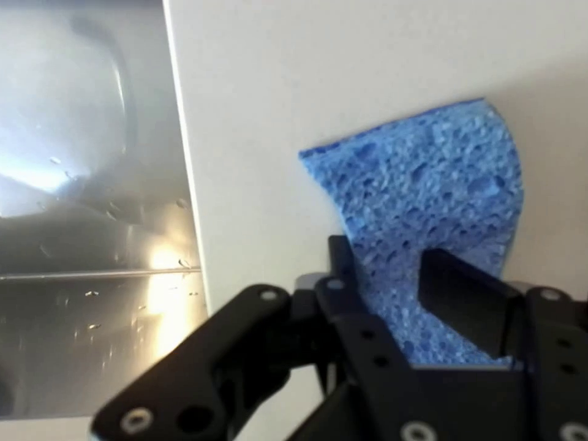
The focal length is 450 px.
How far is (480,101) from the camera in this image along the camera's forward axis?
147 millimetres

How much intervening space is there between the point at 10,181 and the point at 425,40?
1.037ft

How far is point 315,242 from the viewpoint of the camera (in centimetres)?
16.8

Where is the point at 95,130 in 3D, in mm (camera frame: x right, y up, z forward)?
(-140, 63, 320)

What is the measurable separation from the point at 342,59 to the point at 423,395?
10.4 cm

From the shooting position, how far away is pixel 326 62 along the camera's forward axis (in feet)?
0.467

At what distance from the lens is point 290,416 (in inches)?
7.97

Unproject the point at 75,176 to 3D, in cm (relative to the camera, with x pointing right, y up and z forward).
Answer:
(-16.0, 3.2, 33.2)

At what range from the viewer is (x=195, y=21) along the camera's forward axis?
0.136 m

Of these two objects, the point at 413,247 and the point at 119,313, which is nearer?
the point at 413,247

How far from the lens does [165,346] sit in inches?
15.15

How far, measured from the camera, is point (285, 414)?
20.2 cm

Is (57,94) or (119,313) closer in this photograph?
(57,94)

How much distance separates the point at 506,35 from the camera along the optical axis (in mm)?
142

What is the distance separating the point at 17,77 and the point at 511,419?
1.130 ft

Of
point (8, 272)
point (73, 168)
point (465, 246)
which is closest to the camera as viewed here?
point (465, 246)

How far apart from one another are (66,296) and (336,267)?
30.4 centimetres

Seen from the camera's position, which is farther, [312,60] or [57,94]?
[57,94]

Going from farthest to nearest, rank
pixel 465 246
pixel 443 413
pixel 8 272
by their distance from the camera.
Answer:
pixel 8 272
pixel 465 246
pixel 443 413

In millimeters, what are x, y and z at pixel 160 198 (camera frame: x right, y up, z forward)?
(-100, 17, 339)

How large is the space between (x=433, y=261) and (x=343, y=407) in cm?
7.9

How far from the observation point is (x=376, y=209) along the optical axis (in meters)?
0.156

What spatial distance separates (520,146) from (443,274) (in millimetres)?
56
